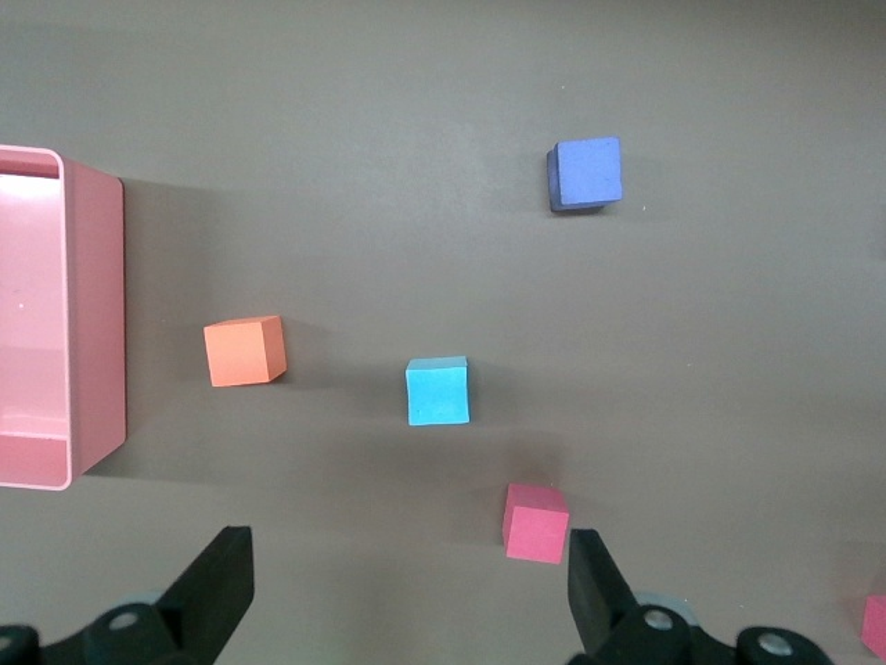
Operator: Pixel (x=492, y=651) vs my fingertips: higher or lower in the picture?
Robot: Lower
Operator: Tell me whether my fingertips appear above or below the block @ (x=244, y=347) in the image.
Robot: Below
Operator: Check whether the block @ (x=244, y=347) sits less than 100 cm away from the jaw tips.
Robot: Yes
